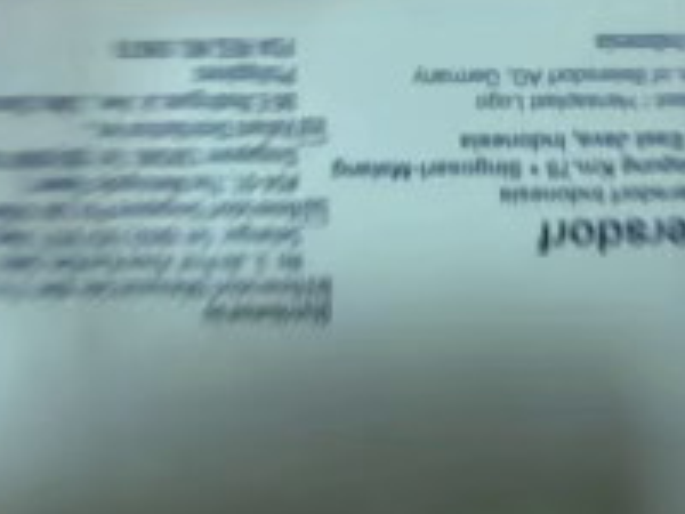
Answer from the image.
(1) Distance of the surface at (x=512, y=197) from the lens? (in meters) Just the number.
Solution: 0.073
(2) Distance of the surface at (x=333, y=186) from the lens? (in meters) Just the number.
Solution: 0.075
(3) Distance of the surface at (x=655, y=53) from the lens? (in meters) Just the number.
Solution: 0.069
